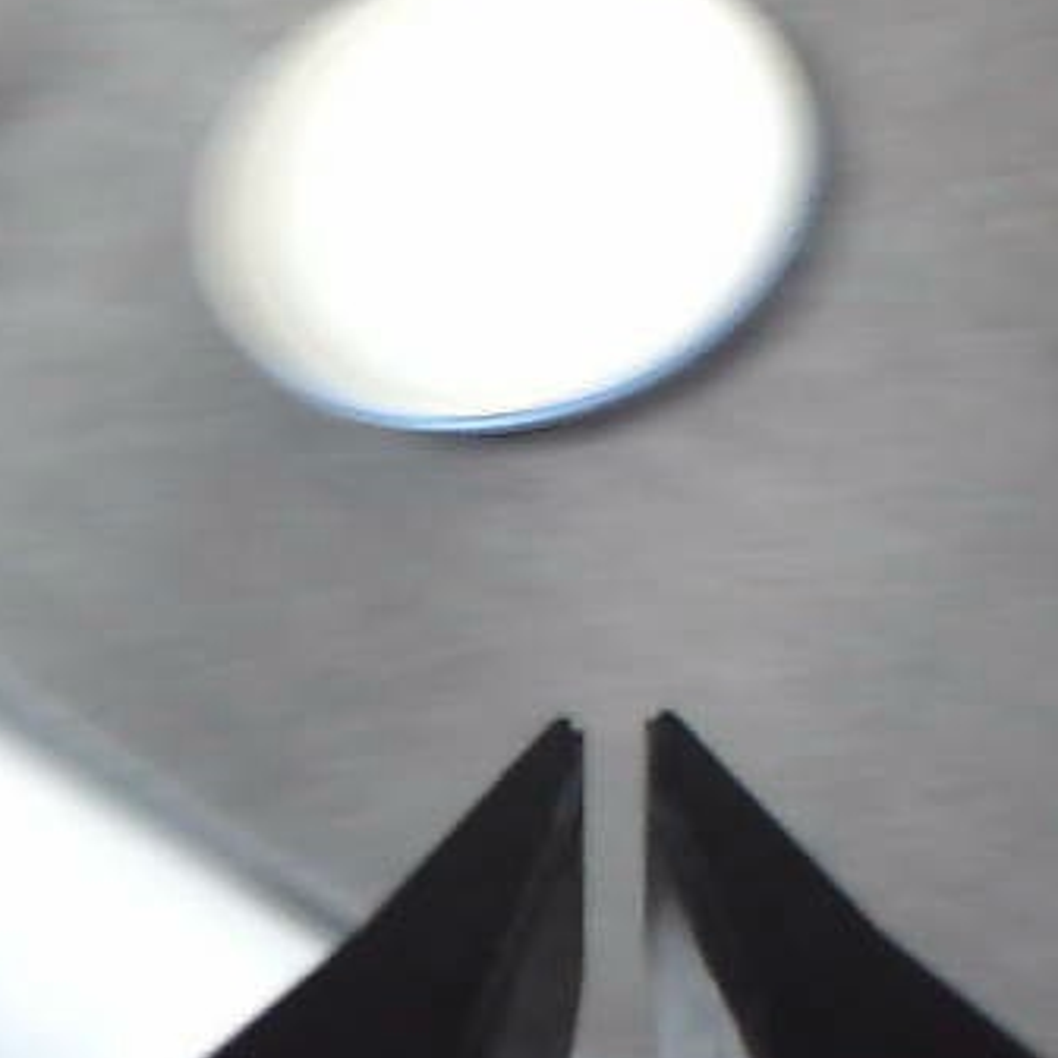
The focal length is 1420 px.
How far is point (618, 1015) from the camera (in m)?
0.375
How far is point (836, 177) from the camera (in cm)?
50.2
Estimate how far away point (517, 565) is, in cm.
45.0
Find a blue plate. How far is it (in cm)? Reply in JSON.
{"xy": [662, 369], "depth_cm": 46.2}
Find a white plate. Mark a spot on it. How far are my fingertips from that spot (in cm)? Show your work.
Where the fingertips would meet: at (619, 764), depth ≈ 12.3 cm
White plate: at (505, 181), depth ≈ 51.8 cm
Forward = object depth - fingertip depth = 51.8 - 12.3 = 39.5 cm
Right of the fingertips ≈ -3.8 cm
Down from the fingertips ≈ -11.8 cm
Distance = √(forward² + right² + down²) = √(39.5² + (-3.8)² + (-11.8)²) = 41.4 cm
